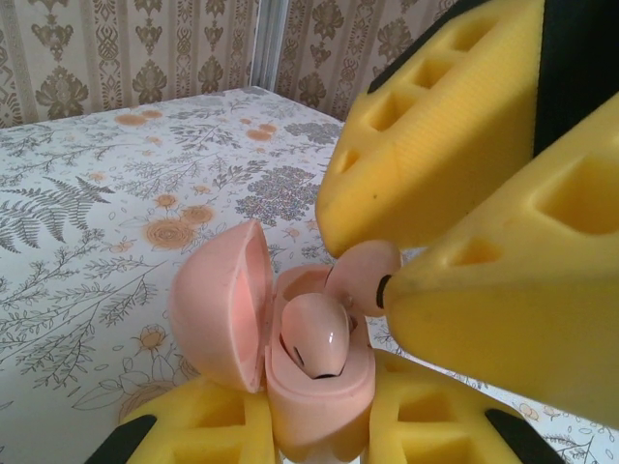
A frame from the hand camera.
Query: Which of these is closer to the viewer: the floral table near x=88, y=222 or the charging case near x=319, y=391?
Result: charging case
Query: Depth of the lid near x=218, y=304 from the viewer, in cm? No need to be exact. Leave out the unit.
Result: 6
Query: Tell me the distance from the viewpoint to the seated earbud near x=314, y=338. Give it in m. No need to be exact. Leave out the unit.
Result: 0.06
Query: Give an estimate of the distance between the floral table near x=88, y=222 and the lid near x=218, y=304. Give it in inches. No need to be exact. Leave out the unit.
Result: 13
